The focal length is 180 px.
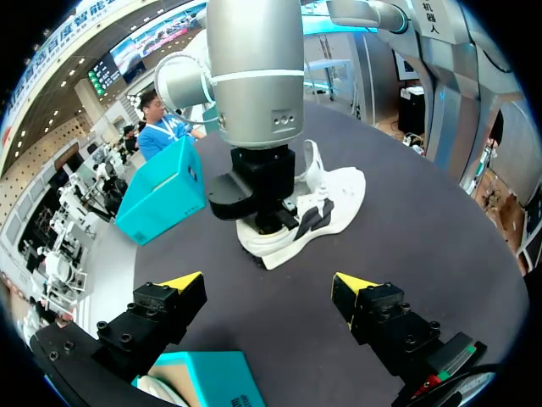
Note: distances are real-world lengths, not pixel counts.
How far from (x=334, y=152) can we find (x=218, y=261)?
0.439 m

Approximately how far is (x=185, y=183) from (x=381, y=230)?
490mm

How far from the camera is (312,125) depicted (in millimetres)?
645

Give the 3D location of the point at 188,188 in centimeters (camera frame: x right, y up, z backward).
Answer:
(-22.7, 5.4, -46.5)

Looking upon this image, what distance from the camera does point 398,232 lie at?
0.287m

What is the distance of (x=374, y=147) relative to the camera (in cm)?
45.7

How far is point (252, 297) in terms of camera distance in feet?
1.008

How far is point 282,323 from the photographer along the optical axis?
0.259 m

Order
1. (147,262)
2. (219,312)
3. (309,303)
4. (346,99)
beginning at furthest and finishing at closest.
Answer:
(346,99), (147,262), (219,312), (309,303)

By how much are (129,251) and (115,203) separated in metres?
0.915

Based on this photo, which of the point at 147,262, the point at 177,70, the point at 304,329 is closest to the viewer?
the point at 177,70

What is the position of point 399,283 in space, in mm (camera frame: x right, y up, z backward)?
(225, -131, -229)

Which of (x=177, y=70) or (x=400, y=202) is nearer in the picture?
(x=177, y=70)

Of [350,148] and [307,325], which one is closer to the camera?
[307,325]

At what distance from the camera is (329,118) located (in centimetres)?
65.0

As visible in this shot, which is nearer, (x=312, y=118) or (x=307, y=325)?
(x=307, y=325)

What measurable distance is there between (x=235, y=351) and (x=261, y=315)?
9.0cm

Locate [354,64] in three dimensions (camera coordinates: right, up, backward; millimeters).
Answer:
(911, 1539, -1292)

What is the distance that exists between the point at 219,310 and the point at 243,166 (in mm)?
280

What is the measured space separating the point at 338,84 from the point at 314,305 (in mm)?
3293

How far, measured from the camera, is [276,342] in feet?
0.787

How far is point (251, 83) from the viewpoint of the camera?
12.4cm

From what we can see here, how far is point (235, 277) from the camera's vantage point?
0.345 m
